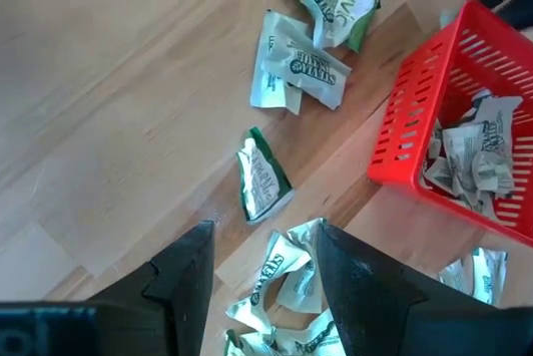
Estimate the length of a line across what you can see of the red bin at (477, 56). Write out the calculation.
Actual span: about 11.3 cm
Opposite edges: (458, 212), (530, 41)
Span in the image = sqrt((530 - 458)^2 + (212 - 41)^2) = 186 px
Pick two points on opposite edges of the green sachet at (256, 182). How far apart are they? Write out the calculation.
Actual span: about 4.3 cm
Opposite edges: (239, 151), (274, 212)
Span in the image = sqrt((274 - 239)^2 + (212 - 151)^2) = 70 px
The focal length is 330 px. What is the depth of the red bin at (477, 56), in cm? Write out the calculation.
Distance = focal length * actual span / span in the image = 330 * 11.3 / 186 = 20.0 cm
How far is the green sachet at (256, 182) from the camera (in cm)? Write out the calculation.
Distance = focal length * actual span / span in the image = 330 * 4.3 / 70 = 20.3 cm
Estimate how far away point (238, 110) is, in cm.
19.4
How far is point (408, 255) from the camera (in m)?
0.237
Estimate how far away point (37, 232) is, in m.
0.162
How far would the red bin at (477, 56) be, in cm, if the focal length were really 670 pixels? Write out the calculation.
Distance = focal length * actual span / span in the image = 670 * 11.3 / 186 = 40.7 cm
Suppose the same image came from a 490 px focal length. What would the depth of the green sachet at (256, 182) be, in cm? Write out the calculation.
Distance = focal length * actual span / span in the image = 490 * 4.3 / 70 = 30.1 cm
